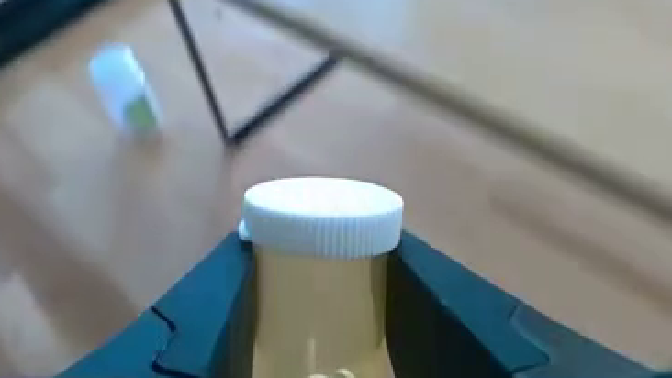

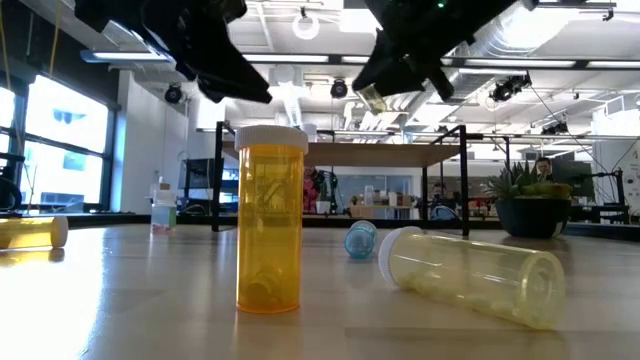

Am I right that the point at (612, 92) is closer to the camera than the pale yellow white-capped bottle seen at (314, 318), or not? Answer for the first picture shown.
No

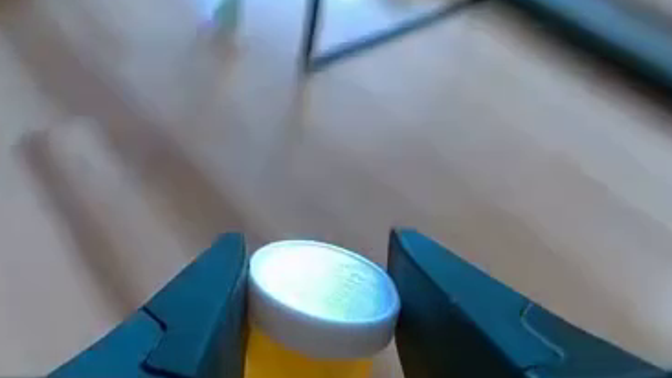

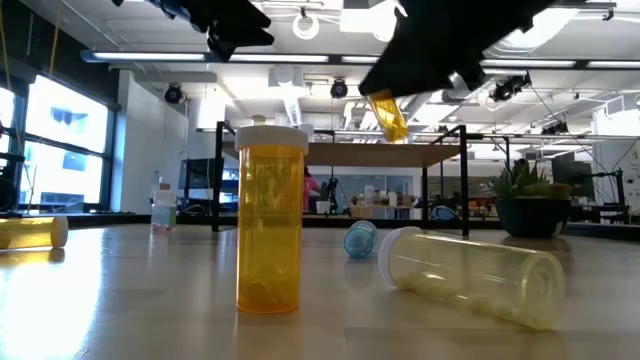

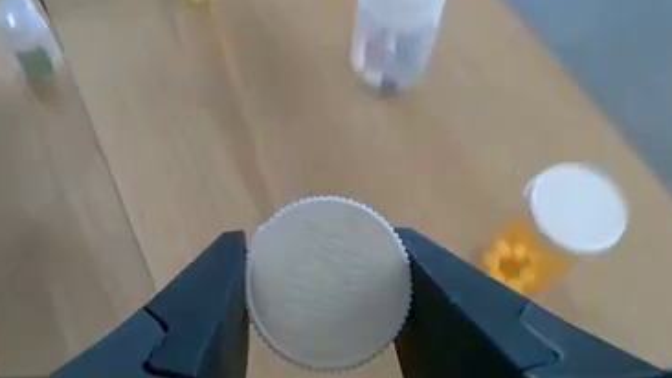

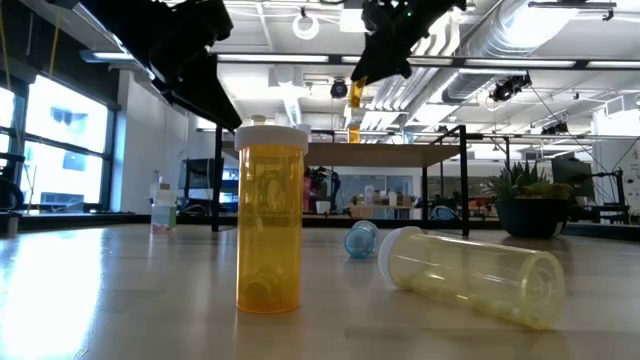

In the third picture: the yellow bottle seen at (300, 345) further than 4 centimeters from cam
Yes

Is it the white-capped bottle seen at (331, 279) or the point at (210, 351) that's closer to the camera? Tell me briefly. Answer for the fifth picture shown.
The point at (210, 351) is nearer.

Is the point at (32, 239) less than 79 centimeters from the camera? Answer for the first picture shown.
Yes

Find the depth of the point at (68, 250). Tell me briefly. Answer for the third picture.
Around 28.1 centimeters.

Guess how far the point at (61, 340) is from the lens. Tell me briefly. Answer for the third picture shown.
Somewhere near 24.9 centimeters.

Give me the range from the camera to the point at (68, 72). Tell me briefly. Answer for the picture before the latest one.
I'd estimate 25.5 centimeters.

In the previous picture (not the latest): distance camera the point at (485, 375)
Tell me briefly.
Somewhere near 7.0 centimeters.

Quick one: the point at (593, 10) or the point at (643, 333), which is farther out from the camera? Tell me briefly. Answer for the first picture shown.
The point at (643, 333) is deeper.

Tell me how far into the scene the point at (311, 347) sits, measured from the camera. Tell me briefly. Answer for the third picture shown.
The camera is 9.0 centimeters from the point at (311, 347).

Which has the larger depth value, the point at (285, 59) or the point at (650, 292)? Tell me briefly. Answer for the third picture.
The farther one is the point at (285, 59).

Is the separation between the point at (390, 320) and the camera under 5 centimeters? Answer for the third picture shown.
No

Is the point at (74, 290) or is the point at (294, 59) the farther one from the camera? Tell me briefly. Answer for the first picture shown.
I think the point at (294, 59).

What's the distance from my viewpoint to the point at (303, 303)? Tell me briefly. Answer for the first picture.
9.4 centimeters or so.

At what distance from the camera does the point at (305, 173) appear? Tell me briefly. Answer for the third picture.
It's 34.6 centimeters away.

